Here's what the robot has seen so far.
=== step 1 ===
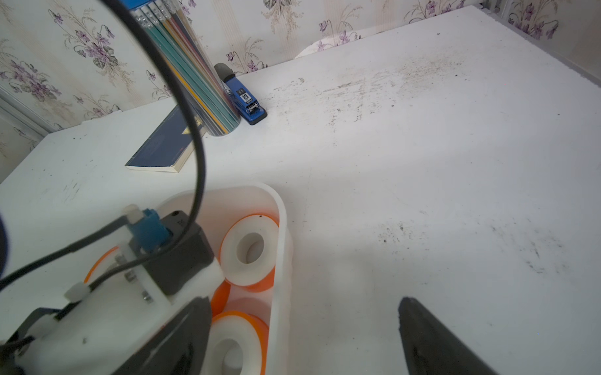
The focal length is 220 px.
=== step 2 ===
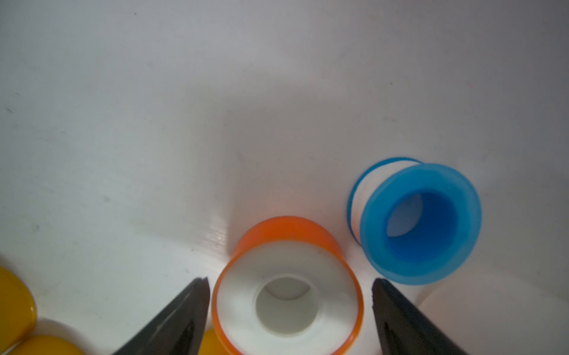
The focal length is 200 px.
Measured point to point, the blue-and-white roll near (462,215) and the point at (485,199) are 39 millimeters apart.
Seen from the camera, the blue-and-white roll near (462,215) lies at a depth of 89 millimeters.
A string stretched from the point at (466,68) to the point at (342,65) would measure 61 millimeters.
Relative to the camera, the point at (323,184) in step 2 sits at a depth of 109 millimeters.
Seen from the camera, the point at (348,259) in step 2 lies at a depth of 119 millimeters.
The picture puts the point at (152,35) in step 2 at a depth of 94 millimeters.
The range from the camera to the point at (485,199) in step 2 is 111 millimeters.
